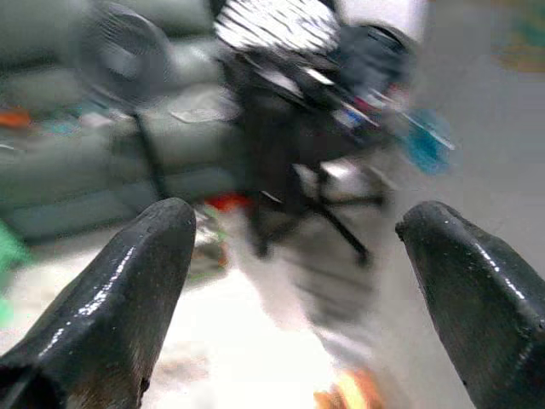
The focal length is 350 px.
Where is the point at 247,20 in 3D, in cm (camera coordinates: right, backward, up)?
(-6.1, -85.1, 44.8)

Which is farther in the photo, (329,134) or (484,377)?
(329,134)

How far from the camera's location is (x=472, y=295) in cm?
7.1

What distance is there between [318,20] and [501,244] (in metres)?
0.956

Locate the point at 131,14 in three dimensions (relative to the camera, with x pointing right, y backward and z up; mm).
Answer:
(-338, -824, 447)

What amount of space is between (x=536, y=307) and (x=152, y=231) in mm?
75

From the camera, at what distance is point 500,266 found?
2.61 inches

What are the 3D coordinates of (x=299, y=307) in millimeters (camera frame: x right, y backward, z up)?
(79, -1003, -309)

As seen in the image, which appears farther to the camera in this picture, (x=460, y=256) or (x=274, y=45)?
(x=274, y=45)

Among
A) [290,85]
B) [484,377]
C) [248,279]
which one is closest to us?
[484,377]

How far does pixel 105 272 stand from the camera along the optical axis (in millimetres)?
63

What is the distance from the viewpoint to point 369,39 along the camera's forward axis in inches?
36.23

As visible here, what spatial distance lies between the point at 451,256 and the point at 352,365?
880mm

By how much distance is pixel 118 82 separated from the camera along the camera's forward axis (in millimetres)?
877

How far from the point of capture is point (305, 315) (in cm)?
97.6

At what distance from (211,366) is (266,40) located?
82.8 cm

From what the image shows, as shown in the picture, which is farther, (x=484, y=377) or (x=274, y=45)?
(x=274, y=45)

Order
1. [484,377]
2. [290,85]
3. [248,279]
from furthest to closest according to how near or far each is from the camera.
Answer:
[248,279], [290,85], [484,377]

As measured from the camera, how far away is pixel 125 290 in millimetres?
63

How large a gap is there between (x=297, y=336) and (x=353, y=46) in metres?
0.786

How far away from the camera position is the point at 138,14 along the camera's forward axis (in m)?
0.830

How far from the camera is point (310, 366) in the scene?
85.9 centimetres

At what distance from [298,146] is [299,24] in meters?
0.319
